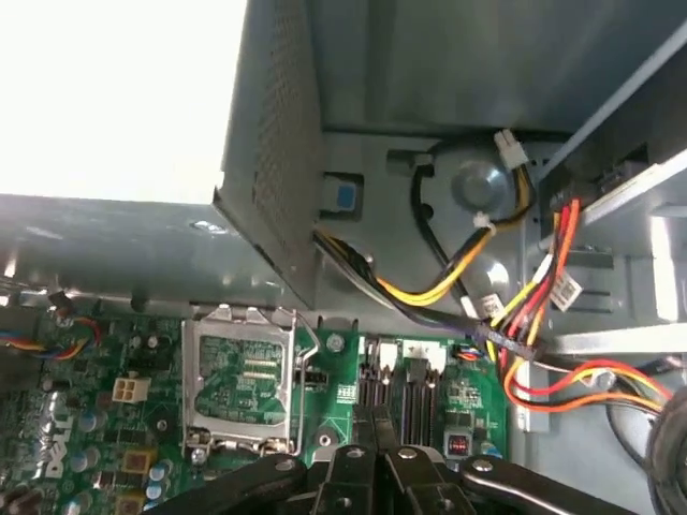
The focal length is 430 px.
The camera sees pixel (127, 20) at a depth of 7 centimetres.
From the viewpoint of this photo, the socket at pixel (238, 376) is 20 centimetres away.
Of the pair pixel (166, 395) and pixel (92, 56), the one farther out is pixel (166, 395).
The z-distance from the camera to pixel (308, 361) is 20 centimetres.
